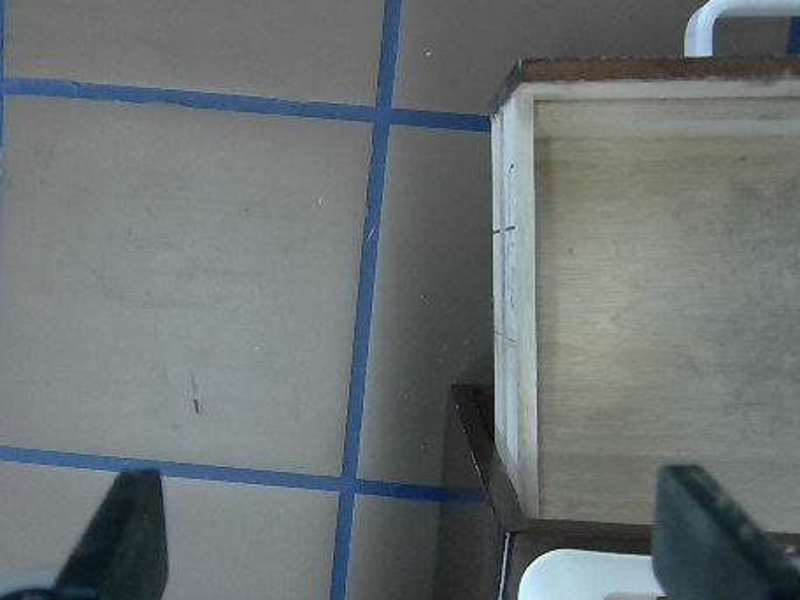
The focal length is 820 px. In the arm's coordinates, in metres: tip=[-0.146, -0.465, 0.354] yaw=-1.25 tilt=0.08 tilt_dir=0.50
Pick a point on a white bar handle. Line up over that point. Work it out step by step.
White bar handle: pixel (748, 2)
Spot straight below the gripper: (391, 267)
Gap right in the picture ≈ 0.153 m
Gap up in the picture ≈ 0.129 m
Picture right, in the arm's axes = (cos(yaw), sin(yaw)) = (cos(-1.25), sin(-1.25)) = (0.315, -0.949)
Picture up, in the arm's axes = (-sin(yaw), cos(yaw)) = (0.949, 0.315)
Move = gap right × picture right + gap up × picture up = 0.153 × (0.315, -0.949) + 0.129 × (0.949, 0.315) = (0.171, -0.105) m
New position = tip + move = (-0.146, -0.465) + (0.171, -0.105) = (0.025, -0.570) m
Length of the move = √(0.171² + (-0.105)²) = 0.201 m
Lined up to begin with (within 0.02 m)? 0.201 ≥ 0.02, so no
